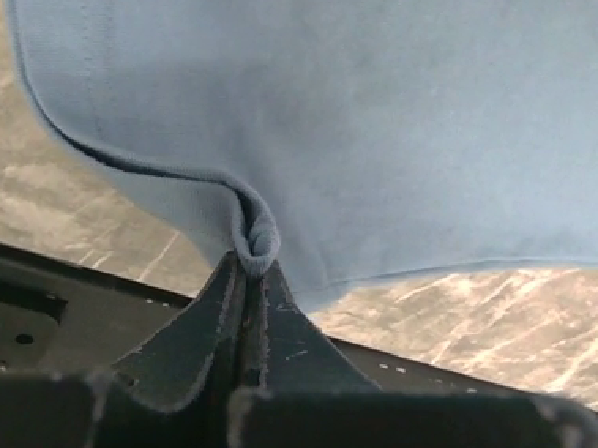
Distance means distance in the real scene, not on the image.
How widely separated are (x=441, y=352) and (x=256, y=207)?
17.0 centimetres

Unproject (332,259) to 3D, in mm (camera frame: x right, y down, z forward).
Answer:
(12, 13, 236)

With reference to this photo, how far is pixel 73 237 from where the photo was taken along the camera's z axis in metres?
0.208

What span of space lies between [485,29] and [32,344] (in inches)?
7.53

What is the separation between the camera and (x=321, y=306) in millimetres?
256

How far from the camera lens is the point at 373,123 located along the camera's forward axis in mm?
202

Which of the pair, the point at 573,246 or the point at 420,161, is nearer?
the point at 420,161

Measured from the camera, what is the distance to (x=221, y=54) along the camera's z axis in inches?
6.84

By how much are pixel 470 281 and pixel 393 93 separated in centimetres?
10.9

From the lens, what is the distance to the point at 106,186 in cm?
19.7

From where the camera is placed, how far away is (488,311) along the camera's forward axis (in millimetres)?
287

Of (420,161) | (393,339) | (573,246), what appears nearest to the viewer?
(420,161)

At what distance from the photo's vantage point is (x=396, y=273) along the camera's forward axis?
252 millimetres

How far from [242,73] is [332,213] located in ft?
0.217

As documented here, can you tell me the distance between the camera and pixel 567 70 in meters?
0.205

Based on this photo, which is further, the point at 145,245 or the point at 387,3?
the point at 145,245

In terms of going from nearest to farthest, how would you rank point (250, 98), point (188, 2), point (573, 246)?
point (188, 2) < point (250, 98) < point (573, 246)

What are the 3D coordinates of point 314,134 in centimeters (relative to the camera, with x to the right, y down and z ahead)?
(0.5, -2.9, 20.0)

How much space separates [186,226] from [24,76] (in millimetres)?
68

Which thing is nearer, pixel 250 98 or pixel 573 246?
pixel 250 98

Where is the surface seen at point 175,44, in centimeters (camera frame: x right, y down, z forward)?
(-3.4, -5.0, 16.9)

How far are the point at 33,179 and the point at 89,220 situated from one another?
23 mm

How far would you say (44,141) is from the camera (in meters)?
0.181
